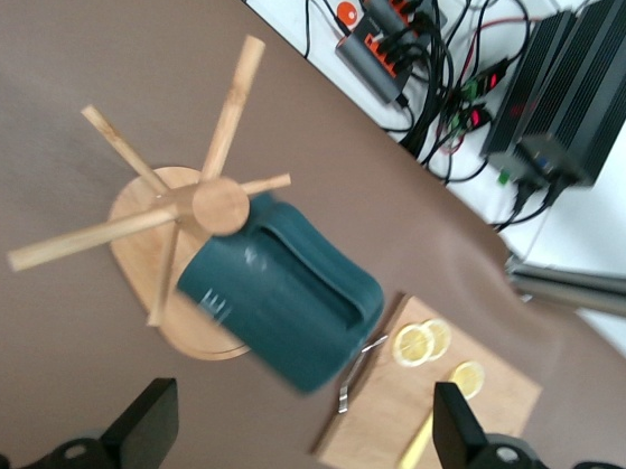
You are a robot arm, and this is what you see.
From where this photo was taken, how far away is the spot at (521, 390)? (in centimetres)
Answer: It's roughly 67 cm from the lens.
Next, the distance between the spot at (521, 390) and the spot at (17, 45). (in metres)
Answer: About 0.78 m, straight-line.
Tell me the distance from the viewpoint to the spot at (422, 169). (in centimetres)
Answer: That's 58 cm.
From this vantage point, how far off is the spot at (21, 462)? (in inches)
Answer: Roughly 16 in.
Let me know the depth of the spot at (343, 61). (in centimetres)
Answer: Looks like 53 cm.
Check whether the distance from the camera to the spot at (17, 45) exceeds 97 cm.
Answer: No
